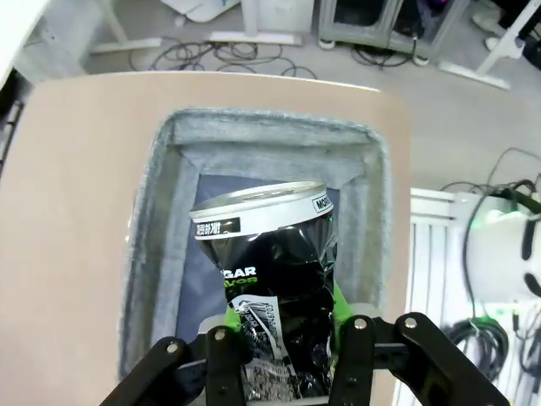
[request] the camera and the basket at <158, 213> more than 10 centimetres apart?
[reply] yes
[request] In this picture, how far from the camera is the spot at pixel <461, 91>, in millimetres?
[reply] 1376
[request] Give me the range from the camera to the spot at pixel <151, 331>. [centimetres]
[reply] 29.6
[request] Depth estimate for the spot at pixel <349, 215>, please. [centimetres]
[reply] 33.5
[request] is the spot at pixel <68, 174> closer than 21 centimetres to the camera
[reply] no
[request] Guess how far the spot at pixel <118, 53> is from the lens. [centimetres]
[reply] 145.0
